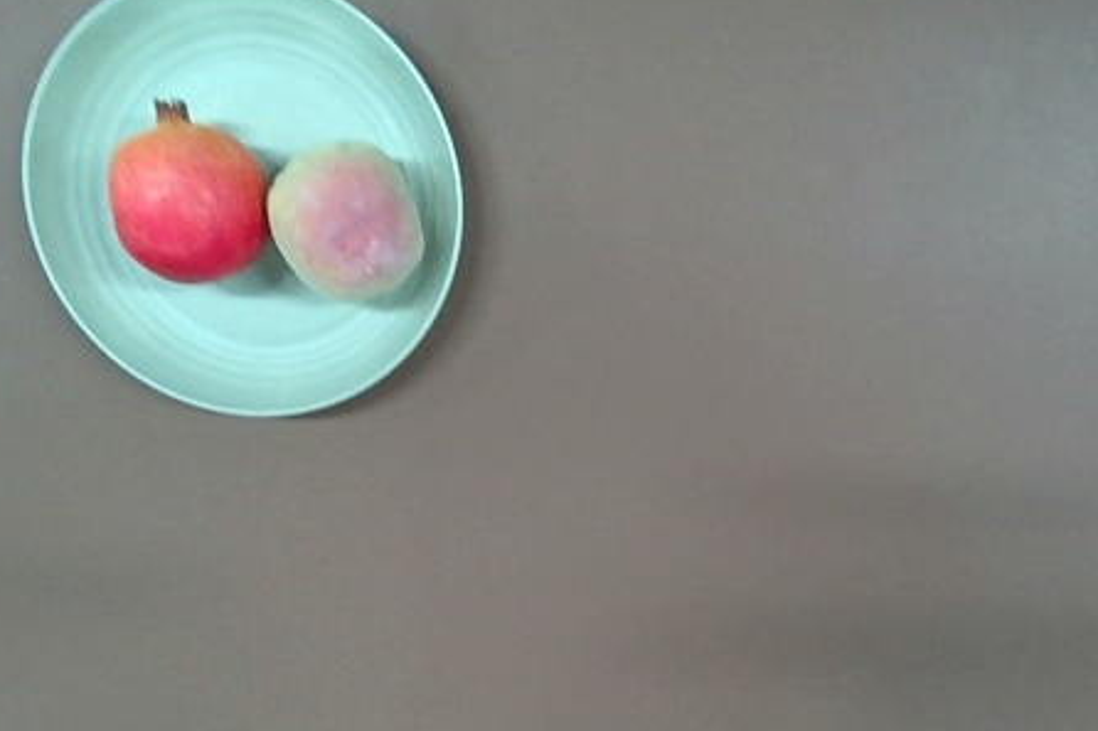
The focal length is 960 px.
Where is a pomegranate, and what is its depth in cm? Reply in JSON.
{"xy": [190, 198], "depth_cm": 46.1}
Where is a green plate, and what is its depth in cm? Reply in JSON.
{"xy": [249, 350], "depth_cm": 53.5}
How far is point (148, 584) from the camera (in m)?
0.576
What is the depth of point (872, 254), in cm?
54.1
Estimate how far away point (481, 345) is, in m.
0.546
